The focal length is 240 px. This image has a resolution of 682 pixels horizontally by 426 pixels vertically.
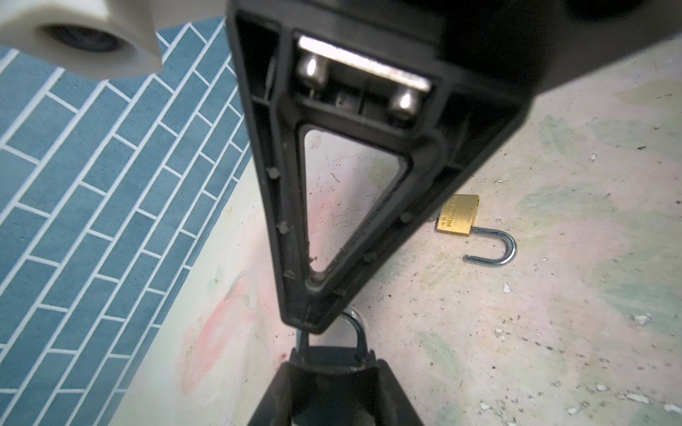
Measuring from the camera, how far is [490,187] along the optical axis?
8.43 inches

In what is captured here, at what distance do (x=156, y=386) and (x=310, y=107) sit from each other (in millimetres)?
522

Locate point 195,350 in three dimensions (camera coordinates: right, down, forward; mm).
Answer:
(-213, 172, 375)

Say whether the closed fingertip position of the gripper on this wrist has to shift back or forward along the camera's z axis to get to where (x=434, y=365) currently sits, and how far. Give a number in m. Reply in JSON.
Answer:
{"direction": "forward", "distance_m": 0.090}

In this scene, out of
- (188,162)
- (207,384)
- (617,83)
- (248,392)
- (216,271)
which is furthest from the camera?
(188,162)

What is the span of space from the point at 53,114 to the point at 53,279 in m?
0.242

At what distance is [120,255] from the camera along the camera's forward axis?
443 millimetres

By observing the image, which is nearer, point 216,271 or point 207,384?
point 207,384

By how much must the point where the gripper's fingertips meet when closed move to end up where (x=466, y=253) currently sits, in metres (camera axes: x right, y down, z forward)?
(0.116, -0.034, 0.109)

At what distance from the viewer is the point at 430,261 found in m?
0.218

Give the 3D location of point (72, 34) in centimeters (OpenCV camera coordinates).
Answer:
(-7.6, -5.5, 7.1)

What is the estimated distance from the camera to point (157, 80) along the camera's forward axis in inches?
17.45

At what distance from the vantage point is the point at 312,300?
7.6 centimetres

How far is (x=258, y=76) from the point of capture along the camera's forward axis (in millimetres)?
51

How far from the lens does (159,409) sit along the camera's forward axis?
0.369m

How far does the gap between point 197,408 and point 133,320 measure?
0.269 meters

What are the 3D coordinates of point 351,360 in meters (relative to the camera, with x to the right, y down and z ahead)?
(0.007, 0.045, 0.090)

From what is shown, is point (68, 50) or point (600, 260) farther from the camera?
point (600, 260)

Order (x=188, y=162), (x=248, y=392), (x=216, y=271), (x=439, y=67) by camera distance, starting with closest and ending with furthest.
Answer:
1. (x=439, y=67)
2. (x=248, y=392)
3. (x=216, y=271)
4. (x=188, y=162)

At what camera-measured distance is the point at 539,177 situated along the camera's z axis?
0.195 meters

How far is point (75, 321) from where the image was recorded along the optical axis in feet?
1.352

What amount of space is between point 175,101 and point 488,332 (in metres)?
0.599

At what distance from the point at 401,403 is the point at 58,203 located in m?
0.555

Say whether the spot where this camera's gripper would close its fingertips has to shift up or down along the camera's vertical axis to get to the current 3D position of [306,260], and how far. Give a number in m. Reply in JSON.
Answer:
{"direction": "up", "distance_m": 0.043}

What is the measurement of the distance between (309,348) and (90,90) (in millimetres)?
543

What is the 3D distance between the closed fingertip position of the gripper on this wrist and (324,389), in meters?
0.009

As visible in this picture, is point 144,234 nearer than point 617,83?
No
